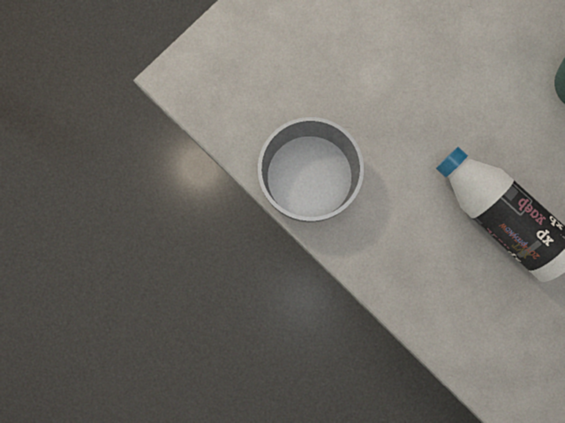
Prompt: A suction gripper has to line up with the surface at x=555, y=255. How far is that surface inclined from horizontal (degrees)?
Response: 19

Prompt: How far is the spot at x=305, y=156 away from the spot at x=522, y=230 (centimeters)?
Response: 21.8

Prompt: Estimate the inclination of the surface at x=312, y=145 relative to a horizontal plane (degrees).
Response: 0

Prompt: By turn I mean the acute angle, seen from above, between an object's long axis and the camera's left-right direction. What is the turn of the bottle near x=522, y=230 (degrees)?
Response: 45

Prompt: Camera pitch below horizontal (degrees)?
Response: 82

